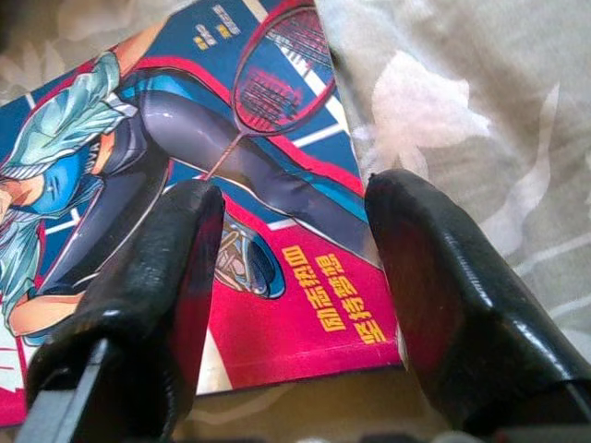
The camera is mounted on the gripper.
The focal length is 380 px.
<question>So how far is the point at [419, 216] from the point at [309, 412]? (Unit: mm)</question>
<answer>70</answer>
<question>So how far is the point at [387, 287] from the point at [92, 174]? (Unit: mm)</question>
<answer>125</answer>
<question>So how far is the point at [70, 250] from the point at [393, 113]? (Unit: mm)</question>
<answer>132</answer>
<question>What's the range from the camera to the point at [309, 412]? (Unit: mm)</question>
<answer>108</answer>
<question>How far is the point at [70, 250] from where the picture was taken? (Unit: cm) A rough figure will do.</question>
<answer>15</answer>
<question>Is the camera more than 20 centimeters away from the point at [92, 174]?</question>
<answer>No</answer>
